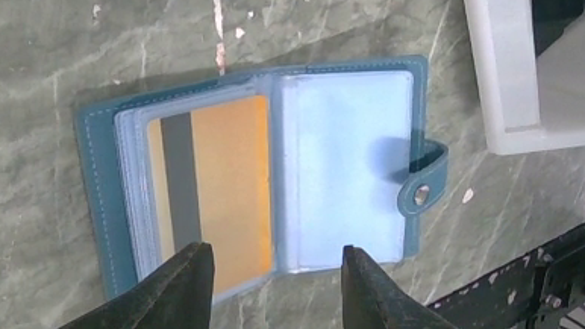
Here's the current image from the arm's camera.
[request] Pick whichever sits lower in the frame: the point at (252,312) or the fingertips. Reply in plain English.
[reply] The point at (252,312) is lower in the frame.
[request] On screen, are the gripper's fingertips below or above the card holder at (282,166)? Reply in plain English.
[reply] In the shot, the gripper's fingertips are below the card holder at (282,166).
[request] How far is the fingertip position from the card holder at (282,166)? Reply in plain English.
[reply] The card holder at (282,166) lies roughly 120 mm from the fingertips.
